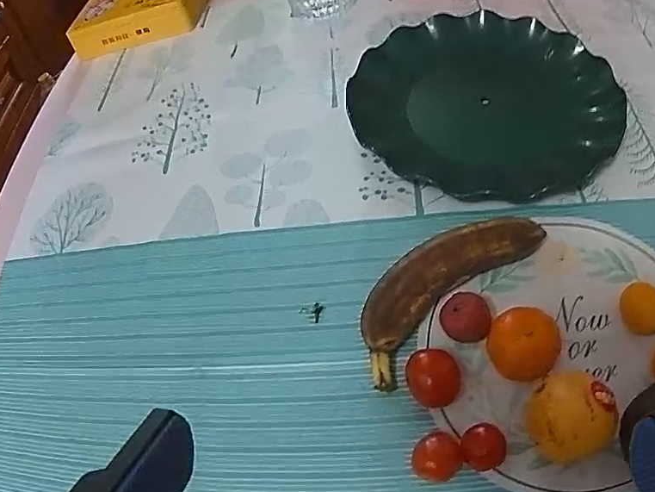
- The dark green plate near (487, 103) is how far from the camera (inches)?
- 17.6in
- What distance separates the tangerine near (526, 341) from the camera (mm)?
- 302mm
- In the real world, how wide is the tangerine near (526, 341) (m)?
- 0.045m
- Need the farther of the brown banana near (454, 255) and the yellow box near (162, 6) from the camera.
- the yellow box
